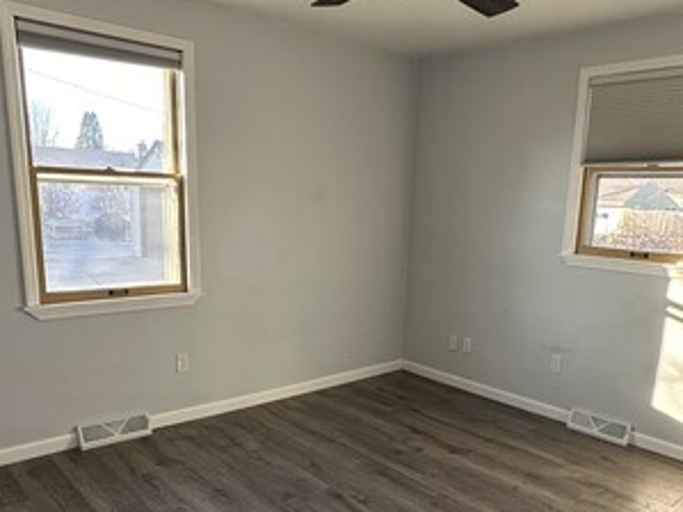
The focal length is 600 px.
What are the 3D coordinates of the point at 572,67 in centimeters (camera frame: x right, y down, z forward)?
(147, -115, 382)

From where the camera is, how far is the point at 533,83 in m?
4.03

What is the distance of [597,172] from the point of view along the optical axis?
3.73 metres

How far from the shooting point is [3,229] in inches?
123

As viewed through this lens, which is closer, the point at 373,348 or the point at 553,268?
the point at 553,268

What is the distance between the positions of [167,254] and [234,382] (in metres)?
0.97

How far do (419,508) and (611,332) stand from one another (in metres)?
1.77

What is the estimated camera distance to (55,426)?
332 centimetres

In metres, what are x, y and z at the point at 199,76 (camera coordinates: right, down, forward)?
(-0.80, -1.01, 3.71)

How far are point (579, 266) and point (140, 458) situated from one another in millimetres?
2897

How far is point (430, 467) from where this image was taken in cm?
316

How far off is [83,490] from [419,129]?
3443mm

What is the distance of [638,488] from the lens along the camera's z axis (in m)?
2.92

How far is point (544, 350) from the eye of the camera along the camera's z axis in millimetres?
3989

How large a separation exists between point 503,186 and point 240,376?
226 cm

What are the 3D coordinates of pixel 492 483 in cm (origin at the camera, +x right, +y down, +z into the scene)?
(80, 121, 297)

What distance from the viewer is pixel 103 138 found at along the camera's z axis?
11.3 ft

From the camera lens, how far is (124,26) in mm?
3412

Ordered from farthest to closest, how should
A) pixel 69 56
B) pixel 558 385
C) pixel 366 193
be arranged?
pixel 366 193 → pixel 558 385 → pixel 69 56

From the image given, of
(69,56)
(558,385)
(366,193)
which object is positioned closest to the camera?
(69,56)

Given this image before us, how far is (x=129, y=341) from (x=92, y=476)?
818 mm

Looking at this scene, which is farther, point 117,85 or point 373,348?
point 373,348

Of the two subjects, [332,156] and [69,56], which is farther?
[332,156]
